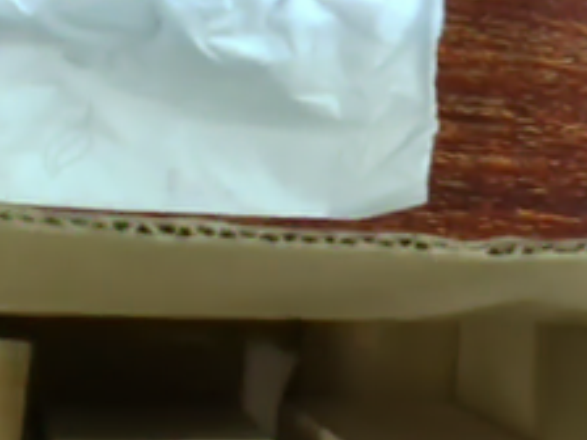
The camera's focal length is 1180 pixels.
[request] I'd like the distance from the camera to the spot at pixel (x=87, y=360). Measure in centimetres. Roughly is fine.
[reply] about 37 centimetres
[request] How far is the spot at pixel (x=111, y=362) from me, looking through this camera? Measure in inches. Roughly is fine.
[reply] about 15 inches
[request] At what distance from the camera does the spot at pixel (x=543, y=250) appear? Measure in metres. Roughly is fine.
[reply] about 0.20 metres
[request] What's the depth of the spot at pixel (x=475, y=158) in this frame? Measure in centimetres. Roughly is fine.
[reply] about 41 centimetres
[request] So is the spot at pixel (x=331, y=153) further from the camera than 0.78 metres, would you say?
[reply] no
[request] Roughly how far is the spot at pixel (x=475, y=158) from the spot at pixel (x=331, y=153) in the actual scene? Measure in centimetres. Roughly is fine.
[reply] about 6 centimetres
